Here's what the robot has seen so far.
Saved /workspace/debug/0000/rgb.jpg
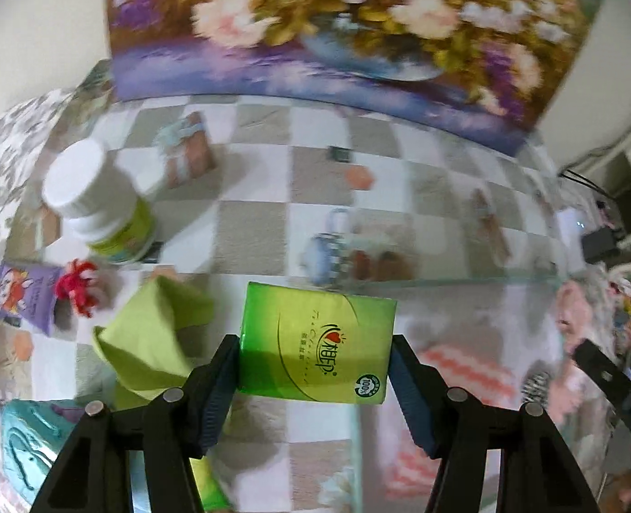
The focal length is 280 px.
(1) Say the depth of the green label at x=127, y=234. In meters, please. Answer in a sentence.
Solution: Along the camera's viewing axis, the green label at x=127, y=234 is 0.166m out.
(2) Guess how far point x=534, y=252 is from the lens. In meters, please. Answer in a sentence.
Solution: Point x=534, y=252 is at a depth of 0.295m.
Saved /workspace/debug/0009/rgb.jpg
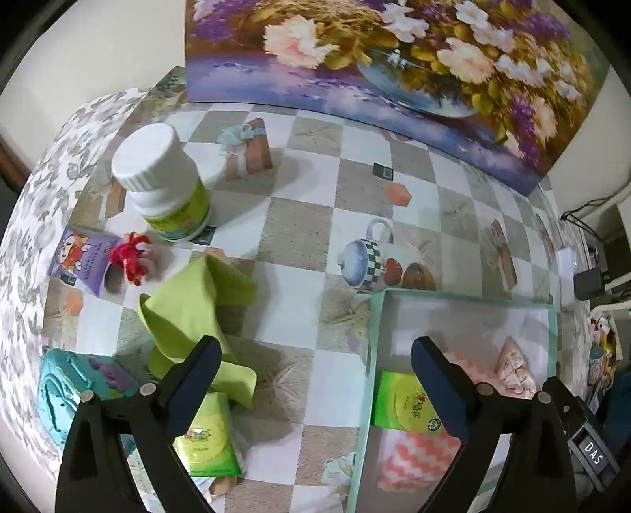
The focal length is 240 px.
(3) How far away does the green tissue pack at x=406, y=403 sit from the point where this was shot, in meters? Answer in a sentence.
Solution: From the viewpoint of this photo, the green tissue pack at x=406, y=403 is 0.157m away.
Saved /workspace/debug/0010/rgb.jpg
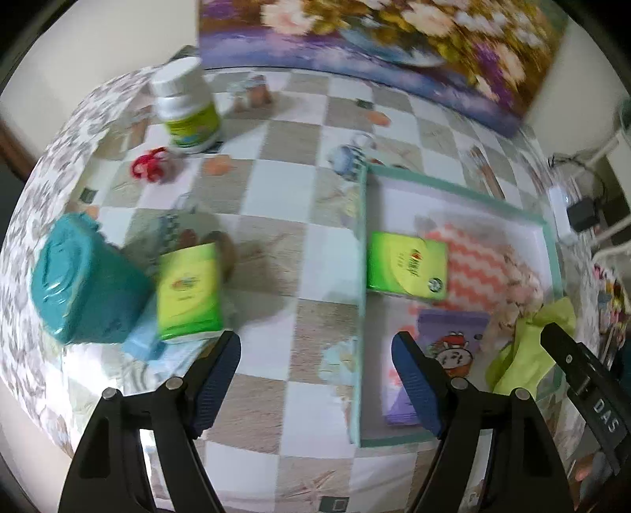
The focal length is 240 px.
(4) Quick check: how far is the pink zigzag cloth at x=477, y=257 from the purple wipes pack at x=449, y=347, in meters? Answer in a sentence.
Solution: The pink zigzag cloth at x=477, y=257 and the purple wipes pack at x=449, y=347 are 0.081m apart.
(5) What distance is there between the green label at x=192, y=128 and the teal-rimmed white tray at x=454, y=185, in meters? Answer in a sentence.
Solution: The direct distance between the green label at x=192, y=128 and the teal-rimmed white tray at x=454, y=185 works out to 0.270m.
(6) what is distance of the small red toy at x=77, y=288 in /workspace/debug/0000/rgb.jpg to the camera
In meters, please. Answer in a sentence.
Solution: The range from the camera to the small red toy at x=77, y=288 in /workspace/debug/0000/rgb.jpg is 0.161m.
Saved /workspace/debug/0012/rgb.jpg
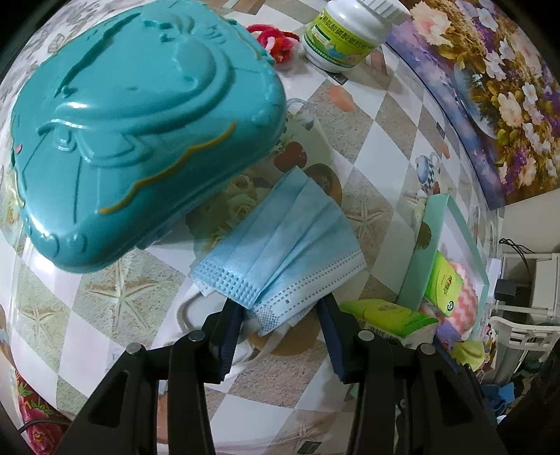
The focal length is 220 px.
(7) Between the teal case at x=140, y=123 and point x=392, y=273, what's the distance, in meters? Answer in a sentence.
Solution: Measured point to point, the teal case at x=140, y=123 and point x=392, y=273 are 0.208m apart.
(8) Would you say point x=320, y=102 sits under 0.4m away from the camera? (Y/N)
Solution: Y
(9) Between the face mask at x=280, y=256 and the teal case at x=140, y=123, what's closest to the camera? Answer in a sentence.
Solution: From the camera's viewpoint, the closer of the face mask at x=280, y=256 and the teal case at x=140, y=123 is the teal case.
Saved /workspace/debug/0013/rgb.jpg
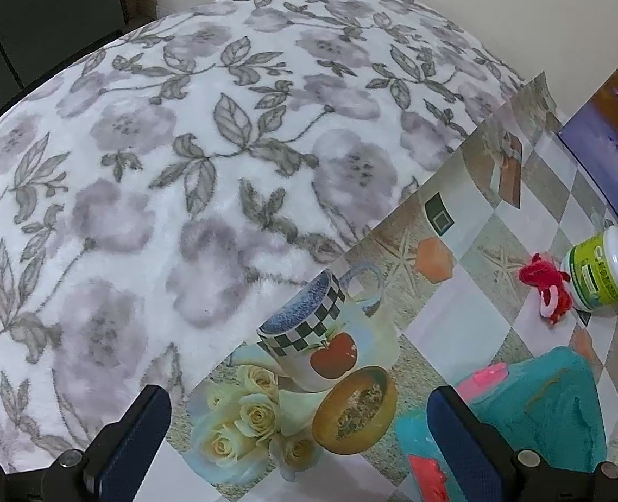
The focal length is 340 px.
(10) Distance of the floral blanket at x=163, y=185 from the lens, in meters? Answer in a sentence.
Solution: The z-distance from the camera to the floral blanket at x=163, y=185 is 0.197m.
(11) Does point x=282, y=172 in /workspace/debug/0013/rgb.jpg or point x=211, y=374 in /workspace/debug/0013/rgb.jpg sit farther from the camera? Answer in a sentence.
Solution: As for point x=282, y=172 in /workspace/debug/0013/rgb.jpg and point x=211, y=374 in /workspace/debug/0013/rgb.jpg, the farther away is point x=282, y=172 in /workspace/debug/0013/rgb.jpg.
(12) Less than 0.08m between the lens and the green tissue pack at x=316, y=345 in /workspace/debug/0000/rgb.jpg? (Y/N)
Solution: N
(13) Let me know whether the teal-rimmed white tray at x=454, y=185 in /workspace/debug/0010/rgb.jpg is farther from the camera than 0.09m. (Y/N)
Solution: Y
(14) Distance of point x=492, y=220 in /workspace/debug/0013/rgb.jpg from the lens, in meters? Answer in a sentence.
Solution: Point x=492, y=220 in /workspace/debug/0013/rgb.jpg has a depth from the camera of 0.232m.
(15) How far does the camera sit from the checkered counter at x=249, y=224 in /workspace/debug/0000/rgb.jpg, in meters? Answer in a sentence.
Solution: The checkered counter at x=249, y=224 in /workspace/debug/0000/rgb.jpg appears at a camera distance of 0.235m.
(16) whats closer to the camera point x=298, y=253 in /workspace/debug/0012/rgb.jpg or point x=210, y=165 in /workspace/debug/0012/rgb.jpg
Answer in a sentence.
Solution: Looking at point x=298, y=253 in /workspace/debug/0012/rgb.jpg and point x=210, y=165 in /workspace/debug/0012/rgb.jpg, what sits nearer the lens is point x=210, y=165 in /workspace/debug/0012/rgb.jpg.
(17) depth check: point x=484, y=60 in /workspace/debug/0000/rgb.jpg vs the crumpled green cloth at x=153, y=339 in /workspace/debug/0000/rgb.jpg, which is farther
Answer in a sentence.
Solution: Between point x=484, y=60 in /workspace/debug/0000/rgb.jpg and the crumpled green cloth at x=153, y=339 in /workspace/debug/0000/rgb.jpg, the more distant from the lens is point x=484, y=60 in /workspace/debug/0000/rgb.jpg.
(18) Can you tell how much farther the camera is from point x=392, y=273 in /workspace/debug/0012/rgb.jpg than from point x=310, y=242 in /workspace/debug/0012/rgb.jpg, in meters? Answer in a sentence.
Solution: From the camera, point x=392, y=273 in /workspace/debug/0012/rgb.jpg is more distant than point x=310, y=242 in /workspace/debug/0012/rgb.jpg by 0.069m.
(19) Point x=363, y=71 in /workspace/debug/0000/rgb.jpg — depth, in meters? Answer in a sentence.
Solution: The picture puts point x=363, y=71 in /workspace/debug/0000/rgb.jpg at a depth of 0.270m.
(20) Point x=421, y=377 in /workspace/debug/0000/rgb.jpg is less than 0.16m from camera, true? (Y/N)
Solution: Y
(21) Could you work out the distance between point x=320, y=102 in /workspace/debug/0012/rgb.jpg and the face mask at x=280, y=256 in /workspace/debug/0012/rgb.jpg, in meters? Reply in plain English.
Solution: Straight-line distance, point x=320, y=102 in /workspace/debug/0012/rgb.jpg to the face mask at x=280, y=256 in /workspace/debug/0012/rgb.jpg: 0.136m.
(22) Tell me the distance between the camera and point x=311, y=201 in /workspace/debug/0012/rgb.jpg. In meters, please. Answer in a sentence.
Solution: The depth of point x=311, y=201 in /workspace/debug/0012/rgb.jpg is 0.119m.
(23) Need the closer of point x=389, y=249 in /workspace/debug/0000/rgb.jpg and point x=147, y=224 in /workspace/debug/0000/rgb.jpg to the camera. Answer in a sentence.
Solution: The nearer to the camera, of point x=389, y=249 in /workspace/debug/0000/rgb.jpg and point x=147, y=224 in /workspace/debug/0000/rgb.jpg, is point x=147, y=224 in /workspace/debug/0000/rgb.jpg.
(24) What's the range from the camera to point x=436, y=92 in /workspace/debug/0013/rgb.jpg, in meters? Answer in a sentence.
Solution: Point x=436, y=92 in /workspace/debug/0013/rgb.jpg lies at roughly 0.288m from the camera.
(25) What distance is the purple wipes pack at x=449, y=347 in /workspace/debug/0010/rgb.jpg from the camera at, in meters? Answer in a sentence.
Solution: The depth at the purple wipes pack at x=449, y=347 in /workspace/debug/0010/rgb.jpg is 0.144m.
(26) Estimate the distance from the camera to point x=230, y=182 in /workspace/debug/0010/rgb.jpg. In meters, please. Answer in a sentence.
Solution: In camera coordinates, point x=230, y=182 in /workspace/debug/0010/rgb.jpg has a depth of 0.218m.
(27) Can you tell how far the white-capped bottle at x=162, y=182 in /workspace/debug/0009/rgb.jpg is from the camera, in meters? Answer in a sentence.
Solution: The range from the camera to the white-capped bottle at x=162, y=182 in /workspace/debug/0009/rgb.jpg is 0.127m.
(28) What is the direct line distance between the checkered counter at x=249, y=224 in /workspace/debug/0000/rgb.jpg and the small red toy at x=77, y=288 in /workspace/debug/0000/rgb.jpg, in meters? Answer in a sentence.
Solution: Going straight from the checkered counter at x=249, y=224 in /workspace/debug/0000/rgb.jpg to the small red toy at x=77, y=288 in /workspace/debug/0000/rgb.jpg covers 0.158m.
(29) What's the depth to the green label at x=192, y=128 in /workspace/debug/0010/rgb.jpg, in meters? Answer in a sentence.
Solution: The range from the camera to the green label at x=192, y=128 in /workspace/debug/0010/rgb.jpg is 0.185m.
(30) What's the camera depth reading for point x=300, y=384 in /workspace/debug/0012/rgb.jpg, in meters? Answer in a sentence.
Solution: The z-distance from the camera to point x=300, y=384 in /workspace/debug/0012/rgb.jpg is 0.146m.
